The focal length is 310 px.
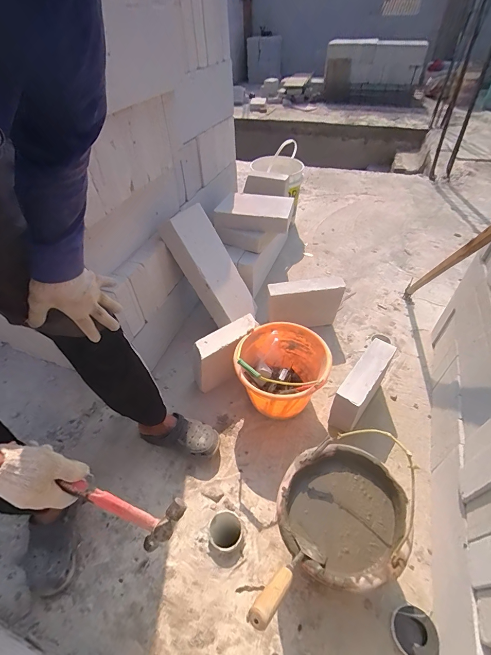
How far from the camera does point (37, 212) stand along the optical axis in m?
0.466

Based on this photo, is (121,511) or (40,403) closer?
(121,511)

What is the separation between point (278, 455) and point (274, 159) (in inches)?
54.39

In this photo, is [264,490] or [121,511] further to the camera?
[264,490]

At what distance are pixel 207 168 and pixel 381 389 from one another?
110.9 centimetres

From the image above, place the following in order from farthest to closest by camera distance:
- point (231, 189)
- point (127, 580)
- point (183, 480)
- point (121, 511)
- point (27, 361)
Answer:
point (231, 189), point (27, 361), point (183, 480), point (127, 580), point (121, 511)

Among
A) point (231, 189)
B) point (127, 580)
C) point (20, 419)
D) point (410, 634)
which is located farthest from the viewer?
point (231, 189)

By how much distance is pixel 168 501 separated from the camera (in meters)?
0.869

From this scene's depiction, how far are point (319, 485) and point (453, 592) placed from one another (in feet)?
1.160

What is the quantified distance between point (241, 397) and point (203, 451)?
23.0 centimetres

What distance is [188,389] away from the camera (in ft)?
3.706

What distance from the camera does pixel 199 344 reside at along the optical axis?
1004mm

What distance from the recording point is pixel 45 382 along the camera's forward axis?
3.788 feet

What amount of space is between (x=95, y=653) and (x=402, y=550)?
0.679 meters

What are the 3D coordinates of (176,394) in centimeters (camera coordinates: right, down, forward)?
(-24.7, 24.0, 112.1)

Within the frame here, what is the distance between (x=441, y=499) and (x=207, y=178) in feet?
4.516

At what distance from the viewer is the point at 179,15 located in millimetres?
965

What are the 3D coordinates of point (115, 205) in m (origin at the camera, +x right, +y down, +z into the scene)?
(-0.330, -0.308, 0.793)

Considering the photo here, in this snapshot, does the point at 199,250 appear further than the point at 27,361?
No

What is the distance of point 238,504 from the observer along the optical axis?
0.865 meters

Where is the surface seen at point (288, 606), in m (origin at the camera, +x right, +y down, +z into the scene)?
(0.097, 0.632, 0.711)

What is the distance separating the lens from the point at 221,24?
3.820 feet

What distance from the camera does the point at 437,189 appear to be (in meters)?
2.027
